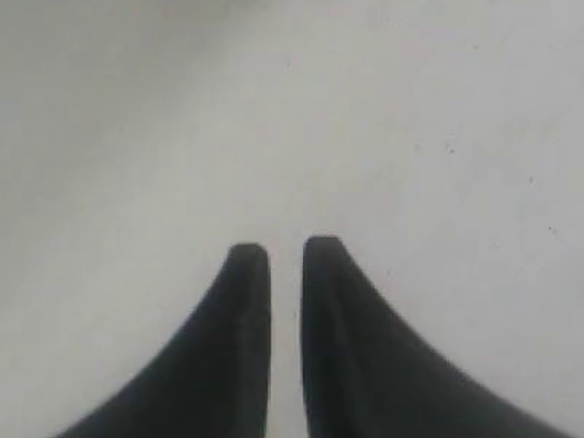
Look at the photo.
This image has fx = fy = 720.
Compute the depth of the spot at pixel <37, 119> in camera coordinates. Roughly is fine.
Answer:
15 inches
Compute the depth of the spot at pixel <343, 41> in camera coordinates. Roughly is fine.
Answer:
14 inches
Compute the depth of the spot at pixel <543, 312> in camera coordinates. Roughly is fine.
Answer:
14 inches
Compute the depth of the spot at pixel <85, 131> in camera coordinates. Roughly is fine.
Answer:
15 inches
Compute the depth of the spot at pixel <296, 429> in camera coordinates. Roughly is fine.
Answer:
15 inches
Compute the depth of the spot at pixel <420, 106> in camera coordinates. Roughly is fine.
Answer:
14 inches
